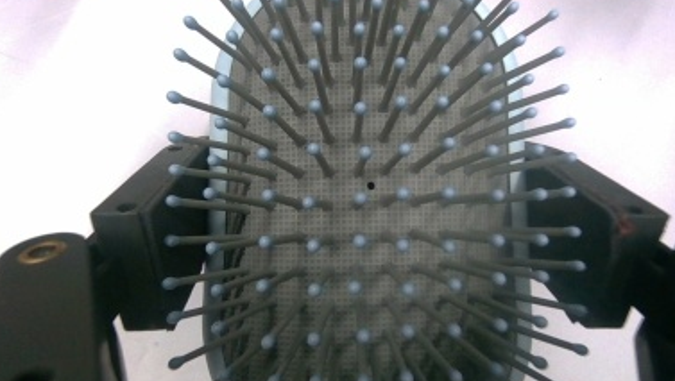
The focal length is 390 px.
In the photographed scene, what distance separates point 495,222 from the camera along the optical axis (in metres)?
0.093

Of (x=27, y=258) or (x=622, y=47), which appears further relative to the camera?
(x=622, y=47)

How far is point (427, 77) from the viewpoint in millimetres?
94

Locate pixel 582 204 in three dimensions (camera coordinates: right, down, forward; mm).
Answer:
(48, 3, 76)

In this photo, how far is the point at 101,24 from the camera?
0.149 meters

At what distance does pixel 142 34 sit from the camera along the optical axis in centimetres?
14.8

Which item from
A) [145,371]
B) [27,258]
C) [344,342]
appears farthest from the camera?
[145,371]

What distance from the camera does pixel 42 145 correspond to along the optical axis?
0.145 meters

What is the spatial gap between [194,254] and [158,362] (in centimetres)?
7.6

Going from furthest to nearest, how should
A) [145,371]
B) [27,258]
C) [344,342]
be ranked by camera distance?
[145,371] > [344,342] > [27,258]

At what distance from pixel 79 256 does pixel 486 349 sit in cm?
8.6

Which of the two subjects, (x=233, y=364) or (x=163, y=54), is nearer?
(x=233, y=364)

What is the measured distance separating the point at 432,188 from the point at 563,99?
8.4cm

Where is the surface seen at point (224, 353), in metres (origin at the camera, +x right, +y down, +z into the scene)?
(-0.025, 0.036, 0.087)

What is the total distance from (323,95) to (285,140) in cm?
1.4

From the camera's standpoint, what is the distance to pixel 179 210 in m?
0.079

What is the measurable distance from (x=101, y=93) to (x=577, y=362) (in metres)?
0.196

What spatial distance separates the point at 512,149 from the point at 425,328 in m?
0.047

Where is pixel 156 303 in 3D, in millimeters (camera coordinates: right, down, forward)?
(-34, 21, 74)

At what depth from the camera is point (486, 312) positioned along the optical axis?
9.3cm

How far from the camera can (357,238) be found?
0.278 feet

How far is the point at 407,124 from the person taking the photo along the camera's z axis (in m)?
0.093

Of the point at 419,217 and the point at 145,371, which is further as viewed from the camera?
the point at 145,371
